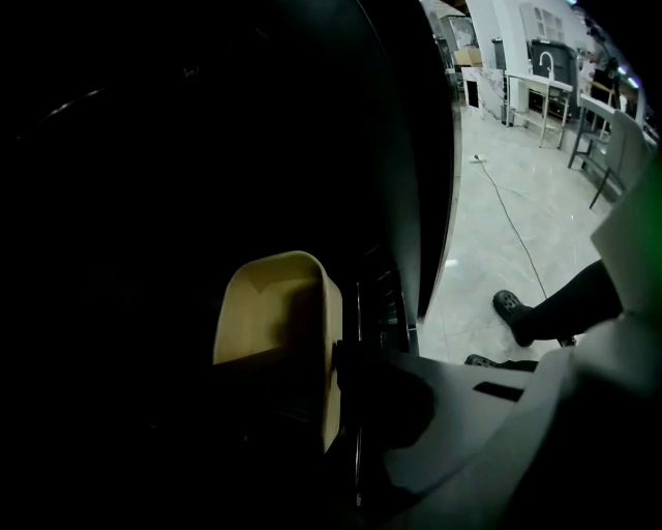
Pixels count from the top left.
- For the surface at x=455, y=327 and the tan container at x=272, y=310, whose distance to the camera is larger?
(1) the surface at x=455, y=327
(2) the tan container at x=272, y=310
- 1
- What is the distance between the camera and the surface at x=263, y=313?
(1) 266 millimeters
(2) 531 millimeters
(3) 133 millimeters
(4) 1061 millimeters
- 3
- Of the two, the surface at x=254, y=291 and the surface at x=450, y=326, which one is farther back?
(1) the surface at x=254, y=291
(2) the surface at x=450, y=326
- 2
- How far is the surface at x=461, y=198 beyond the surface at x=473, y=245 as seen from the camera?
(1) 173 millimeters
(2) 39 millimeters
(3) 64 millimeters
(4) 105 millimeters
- 1
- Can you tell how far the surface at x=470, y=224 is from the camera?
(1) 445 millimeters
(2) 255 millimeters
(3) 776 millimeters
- 3
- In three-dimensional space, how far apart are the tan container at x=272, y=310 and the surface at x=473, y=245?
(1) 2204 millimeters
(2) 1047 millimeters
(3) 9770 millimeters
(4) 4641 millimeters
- 2
